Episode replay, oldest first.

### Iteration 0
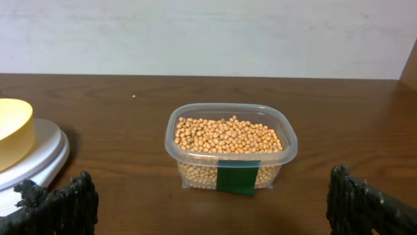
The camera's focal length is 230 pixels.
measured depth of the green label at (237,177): 27.2 cm

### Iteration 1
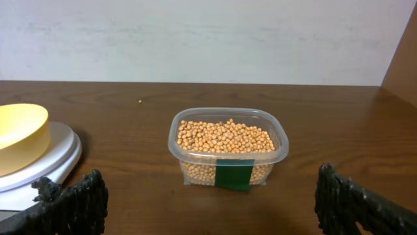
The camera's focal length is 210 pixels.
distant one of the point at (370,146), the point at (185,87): the point at (185,87)
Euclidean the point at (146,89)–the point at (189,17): 21.6 cm
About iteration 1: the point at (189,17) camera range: 52.8 cm
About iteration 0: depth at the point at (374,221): 6.5 cm
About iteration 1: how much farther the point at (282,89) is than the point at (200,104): 8.6 cm
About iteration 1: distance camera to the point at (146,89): 57.1 cm
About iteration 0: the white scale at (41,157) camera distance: 28.7 cm
